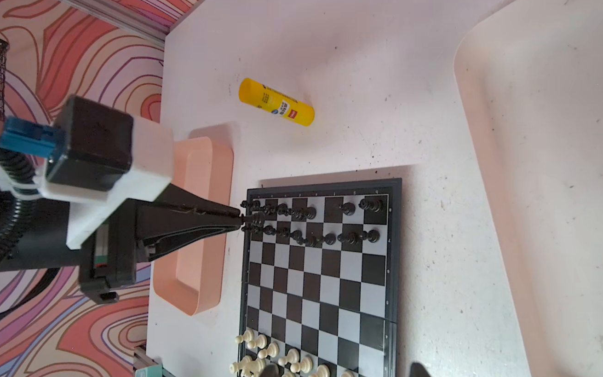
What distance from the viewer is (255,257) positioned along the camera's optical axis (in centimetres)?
43.4

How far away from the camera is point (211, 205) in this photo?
261 millimetres

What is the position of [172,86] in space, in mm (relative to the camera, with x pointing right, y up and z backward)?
(-289, 216, -764)

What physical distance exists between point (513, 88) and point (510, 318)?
17.2 centimetres

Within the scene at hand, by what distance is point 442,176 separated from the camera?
0.27m

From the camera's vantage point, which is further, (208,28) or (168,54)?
(168,54)

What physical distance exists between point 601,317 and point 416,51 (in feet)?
0.85

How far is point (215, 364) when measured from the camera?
20.52 inches

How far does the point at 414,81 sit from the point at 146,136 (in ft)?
0.81

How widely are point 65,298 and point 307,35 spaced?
705 millimetres

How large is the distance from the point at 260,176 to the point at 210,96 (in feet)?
0.75

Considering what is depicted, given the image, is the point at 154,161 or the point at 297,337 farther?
the point at 297,337

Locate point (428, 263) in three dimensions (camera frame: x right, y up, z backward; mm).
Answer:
(119, -65, -273)

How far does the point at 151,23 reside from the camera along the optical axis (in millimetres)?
833

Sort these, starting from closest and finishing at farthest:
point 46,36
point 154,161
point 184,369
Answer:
point 154,161 < point 184,369 < point 46,36

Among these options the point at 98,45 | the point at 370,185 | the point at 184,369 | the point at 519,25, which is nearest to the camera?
the point at 519,25

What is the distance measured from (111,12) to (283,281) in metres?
0.75

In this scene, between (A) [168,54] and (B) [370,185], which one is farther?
(A) [168,54]

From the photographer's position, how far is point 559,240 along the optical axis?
20.0cm

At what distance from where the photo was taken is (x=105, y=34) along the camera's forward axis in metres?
0.80

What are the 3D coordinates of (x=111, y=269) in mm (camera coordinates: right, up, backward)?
(-117, -48, -208)

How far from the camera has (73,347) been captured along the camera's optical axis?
2.329 ft

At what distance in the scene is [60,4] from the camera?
2.442 ft
